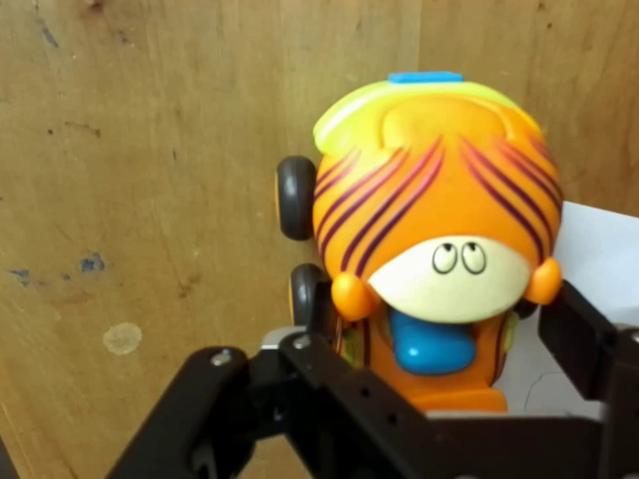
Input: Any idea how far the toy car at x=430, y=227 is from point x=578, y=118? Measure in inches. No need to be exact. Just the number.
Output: 4
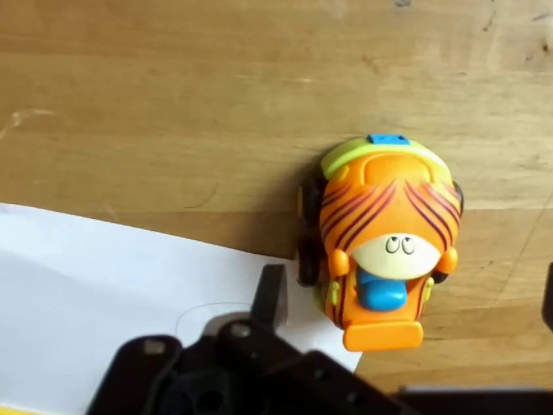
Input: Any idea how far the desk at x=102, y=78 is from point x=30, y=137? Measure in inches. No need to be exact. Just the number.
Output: 2
